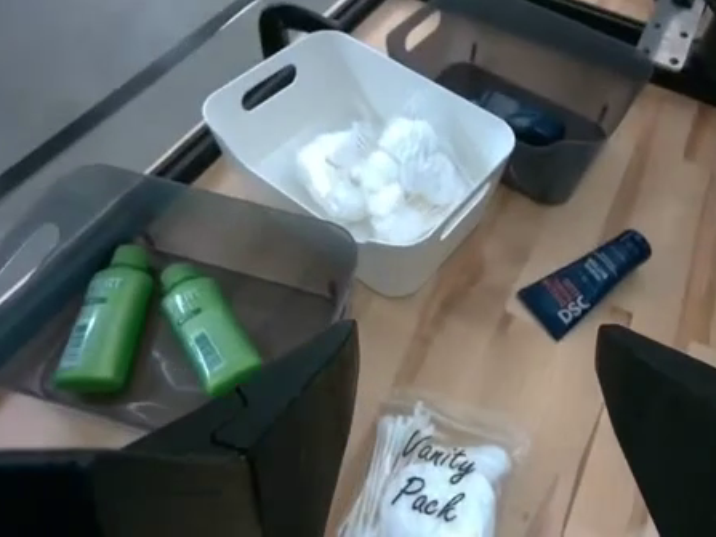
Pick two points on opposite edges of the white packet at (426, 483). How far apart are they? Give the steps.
Actual size: about 7.5 cm
Endpoints: (370, 463), (497, 508)
Apparent size = sqrt((497 - 370)^2 + (508 - 463)^2) = 135 px
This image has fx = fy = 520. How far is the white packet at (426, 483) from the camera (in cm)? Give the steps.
Distance from the camera = focal length * actual size / apparent size = 520 * 7.5 / 135 = 28.9 cm
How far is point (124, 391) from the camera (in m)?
0.322
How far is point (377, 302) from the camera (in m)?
0.375
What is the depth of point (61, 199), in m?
0.320
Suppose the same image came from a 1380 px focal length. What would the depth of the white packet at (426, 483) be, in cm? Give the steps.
Distance from the camera = focal length * actual size / apparent size = 1380 * 7.5 / 135 = 76.7 cm
